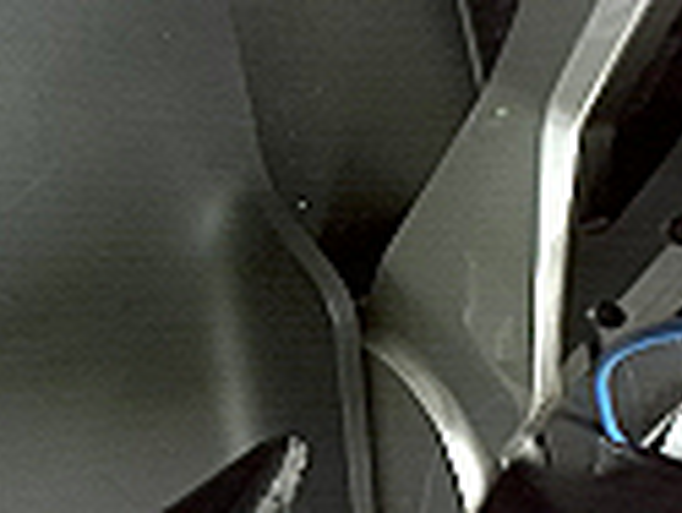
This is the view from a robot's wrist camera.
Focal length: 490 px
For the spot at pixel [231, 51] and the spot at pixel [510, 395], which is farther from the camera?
The spot at pixel [231, 51]
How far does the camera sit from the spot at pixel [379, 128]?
27.7 centimeters
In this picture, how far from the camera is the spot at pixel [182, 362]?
18.4 centimeters
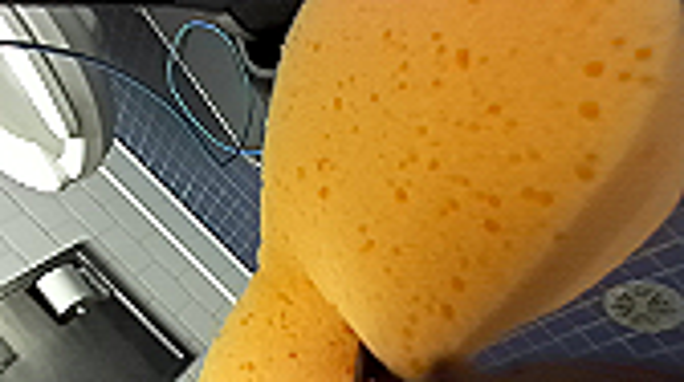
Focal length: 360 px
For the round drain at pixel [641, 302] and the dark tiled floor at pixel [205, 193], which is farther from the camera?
The dark tiled floor
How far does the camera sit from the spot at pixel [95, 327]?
89.3 centimeters
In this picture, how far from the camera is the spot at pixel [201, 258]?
103.5 centimeters
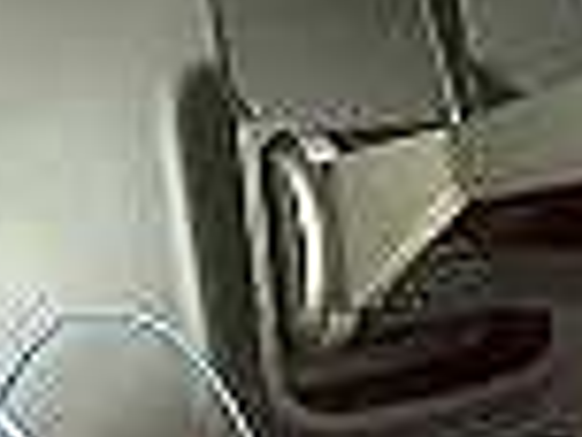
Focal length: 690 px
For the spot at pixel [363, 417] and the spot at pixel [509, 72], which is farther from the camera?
The spot at pixel [509, 72]
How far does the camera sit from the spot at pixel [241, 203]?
38.1 centimeters
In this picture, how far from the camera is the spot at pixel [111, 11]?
41.5 centimeters
